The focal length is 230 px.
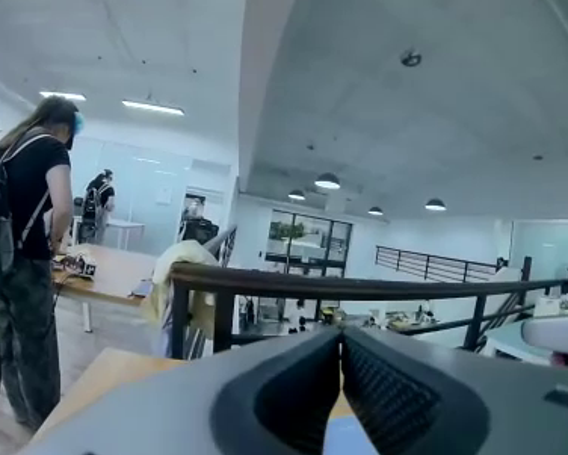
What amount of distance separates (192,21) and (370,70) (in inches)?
101.14

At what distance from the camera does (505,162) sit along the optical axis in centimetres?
340.6

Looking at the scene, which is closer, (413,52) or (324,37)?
(413,52)

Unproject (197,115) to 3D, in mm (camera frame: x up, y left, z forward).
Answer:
(2289, 1888, 4481)

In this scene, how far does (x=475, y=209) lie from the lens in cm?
420.0

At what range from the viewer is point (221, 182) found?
512.6 cm

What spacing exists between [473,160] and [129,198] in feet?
24.704

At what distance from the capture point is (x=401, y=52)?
2.074 metres

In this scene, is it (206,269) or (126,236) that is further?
(126,236)

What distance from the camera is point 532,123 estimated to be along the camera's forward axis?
2.096 m

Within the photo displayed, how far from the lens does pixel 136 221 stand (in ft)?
14.466

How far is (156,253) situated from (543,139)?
7771mm

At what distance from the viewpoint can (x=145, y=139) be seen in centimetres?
452.4

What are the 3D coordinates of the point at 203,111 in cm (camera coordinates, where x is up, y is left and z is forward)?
(236.3, 174.9, 442.6)

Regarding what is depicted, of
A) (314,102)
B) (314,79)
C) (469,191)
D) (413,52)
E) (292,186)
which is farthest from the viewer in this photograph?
(292,186)

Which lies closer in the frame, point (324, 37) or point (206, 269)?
point (206, 269)

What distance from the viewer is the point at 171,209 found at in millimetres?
4661

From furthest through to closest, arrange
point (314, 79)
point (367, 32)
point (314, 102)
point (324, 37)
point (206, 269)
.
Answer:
point (314, 102), point (314, 79), point (324, 37), point (367, 32), point (206, 269)

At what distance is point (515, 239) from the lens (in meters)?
3.922

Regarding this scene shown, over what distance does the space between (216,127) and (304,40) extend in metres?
2.876

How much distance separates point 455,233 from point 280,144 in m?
5.306

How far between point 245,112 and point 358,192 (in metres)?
5.712

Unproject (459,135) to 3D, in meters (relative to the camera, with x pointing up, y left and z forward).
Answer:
(1.749, -3.222, 3.240)
